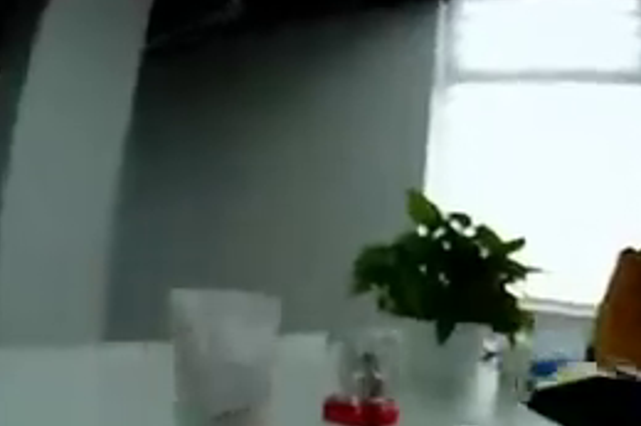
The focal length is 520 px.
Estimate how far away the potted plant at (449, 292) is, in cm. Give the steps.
True size ≈ 30.9 cm
Opposite edges: (387, 242), (508, 339)
Size in the image = √((508 − 387)² + (339 − 242)²) = 155 px
Depth = focal length × true size / size in the image = 520 × 30.9 / 155 = 103.7 cm
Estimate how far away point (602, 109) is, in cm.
220.6
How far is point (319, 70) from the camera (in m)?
2.793
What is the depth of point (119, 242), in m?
3.435
